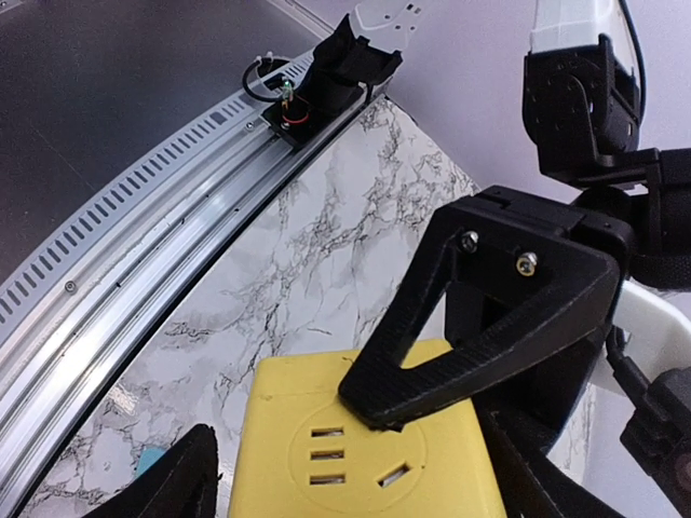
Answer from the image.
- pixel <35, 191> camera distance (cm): 27.4
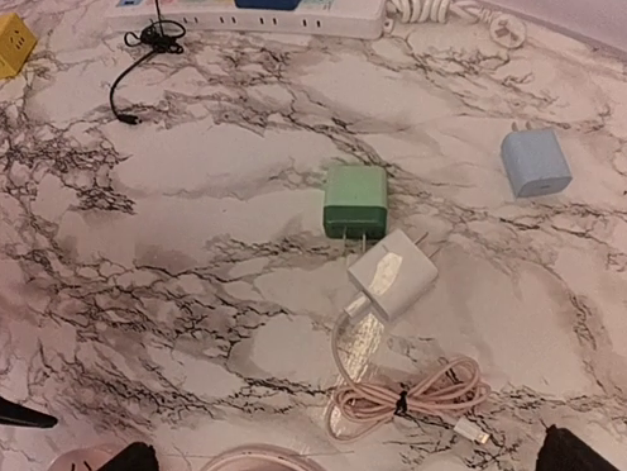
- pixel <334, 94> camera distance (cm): 34.9
